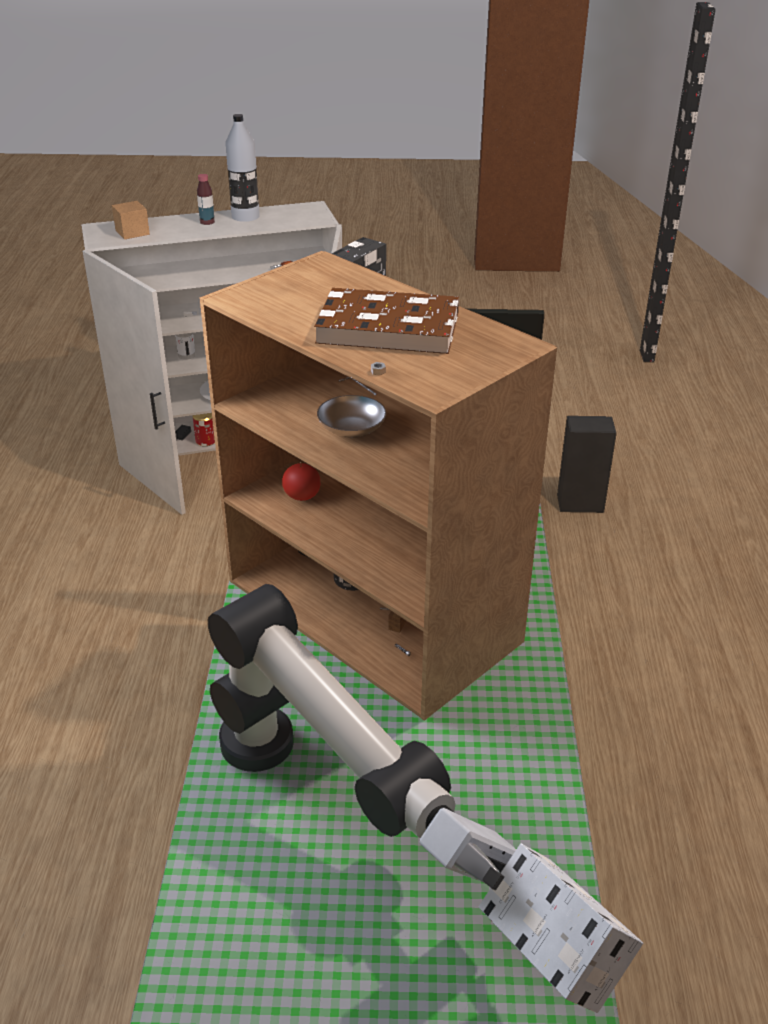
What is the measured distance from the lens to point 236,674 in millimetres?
1603

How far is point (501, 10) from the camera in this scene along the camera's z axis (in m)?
4.242

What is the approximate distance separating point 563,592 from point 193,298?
5.108 ft

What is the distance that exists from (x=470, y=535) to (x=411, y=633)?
1.212ft

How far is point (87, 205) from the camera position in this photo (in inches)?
217.91

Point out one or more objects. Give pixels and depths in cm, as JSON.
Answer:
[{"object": "box", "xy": [560, 929], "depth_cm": 122.3}, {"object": "bowl", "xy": [351, 415], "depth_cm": 179.8}]

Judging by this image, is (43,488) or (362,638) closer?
(362,638)

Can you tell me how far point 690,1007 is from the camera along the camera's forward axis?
82.30 inches

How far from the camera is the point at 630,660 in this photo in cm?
286.4

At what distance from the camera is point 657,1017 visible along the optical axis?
6.804 ft

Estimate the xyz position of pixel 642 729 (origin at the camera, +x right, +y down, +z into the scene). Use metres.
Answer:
(0.644, 0.542, 2.667)

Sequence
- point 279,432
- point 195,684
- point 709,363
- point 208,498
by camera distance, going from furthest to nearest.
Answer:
point 709,363, point 208,498, point 195,684, point 279,432

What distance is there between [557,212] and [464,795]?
11.768 feet

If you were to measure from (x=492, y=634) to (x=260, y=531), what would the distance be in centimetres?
51.2

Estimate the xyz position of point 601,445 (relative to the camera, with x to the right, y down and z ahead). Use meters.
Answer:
(0.659, -0.201, 3.244)

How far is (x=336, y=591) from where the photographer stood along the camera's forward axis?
6.692 feet

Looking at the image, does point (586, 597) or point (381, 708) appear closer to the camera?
point (381, 708)

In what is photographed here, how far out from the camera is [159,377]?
3.104 meters
